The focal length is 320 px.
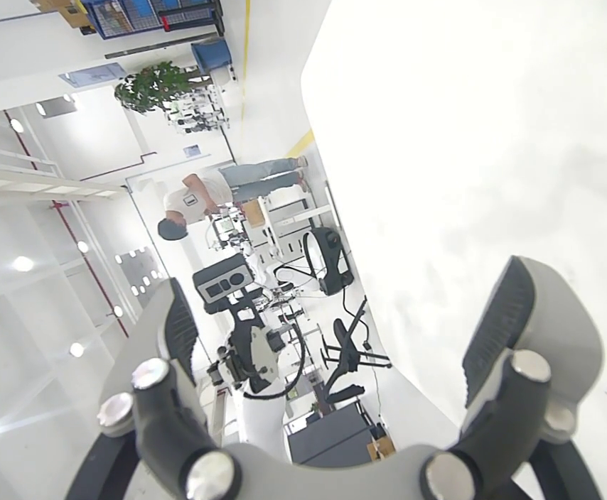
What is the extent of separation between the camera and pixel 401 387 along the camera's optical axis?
2941 millimetres

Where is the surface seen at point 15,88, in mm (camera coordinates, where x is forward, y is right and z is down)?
(4378, -3523, -2004)

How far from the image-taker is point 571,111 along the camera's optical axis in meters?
0.157

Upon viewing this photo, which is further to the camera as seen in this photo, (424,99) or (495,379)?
(424,99)

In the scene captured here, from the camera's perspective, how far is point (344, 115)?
448 mm

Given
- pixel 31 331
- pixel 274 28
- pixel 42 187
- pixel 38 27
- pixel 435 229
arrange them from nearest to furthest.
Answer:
pixel 435 229
pixel 274 28
pixel 38 27
pixel 31 331
pixel 42 187

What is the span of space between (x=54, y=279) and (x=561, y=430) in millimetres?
6774

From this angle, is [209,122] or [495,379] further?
[209,122]

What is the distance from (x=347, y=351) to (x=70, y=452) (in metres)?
4.297

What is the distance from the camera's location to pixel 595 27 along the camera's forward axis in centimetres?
13.6

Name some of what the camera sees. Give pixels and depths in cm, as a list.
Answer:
- desk chair (351, 346): 274.0 cm
- potted plant (153, 91): 504.8 cm

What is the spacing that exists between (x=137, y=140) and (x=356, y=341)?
17.195 ft

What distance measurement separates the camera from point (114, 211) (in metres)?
6.097

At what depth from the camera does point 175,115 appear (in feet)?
19.253

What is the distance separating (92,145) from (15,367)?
3617mm

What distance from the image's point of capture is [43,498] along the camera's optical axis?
406.3 cm

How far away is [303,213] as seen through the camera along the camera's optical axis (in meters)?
2.942

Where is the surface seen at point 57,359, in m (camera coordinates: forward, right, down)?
(4.983, -3.520, 1.599)
